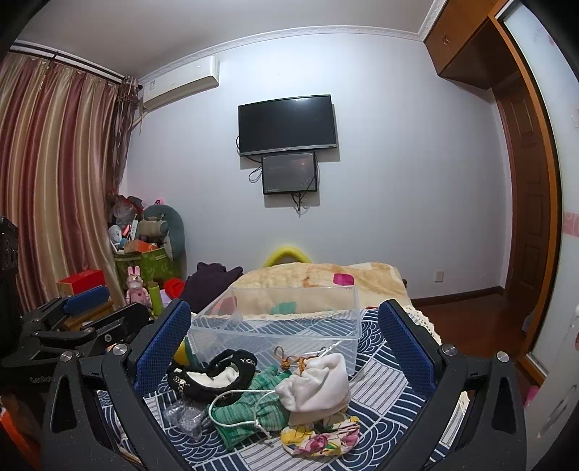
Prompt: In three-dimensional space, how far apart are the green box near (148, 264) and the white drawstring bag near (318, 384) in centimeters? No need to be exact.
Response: 165 centimetres.

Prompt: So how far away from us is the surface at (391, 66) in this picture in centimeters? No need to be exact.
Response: 131 centimetres.

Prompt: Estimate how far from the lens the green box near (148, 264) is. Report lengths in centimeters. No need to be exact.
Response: 146 centimetres.

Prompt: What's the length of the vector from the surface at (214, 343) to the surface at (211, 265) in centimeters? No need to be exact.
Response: 83 centimetres.

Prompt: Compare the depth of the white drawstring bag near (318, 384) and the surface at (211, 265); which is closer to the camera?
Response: The white drawstring bag near (318, 384).

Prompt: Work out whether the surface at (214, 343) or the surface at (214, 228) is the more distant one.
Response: The surface at (214, 228).

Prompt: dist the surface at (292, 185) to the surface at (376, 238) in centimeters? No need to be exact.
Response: 74 centimetres.

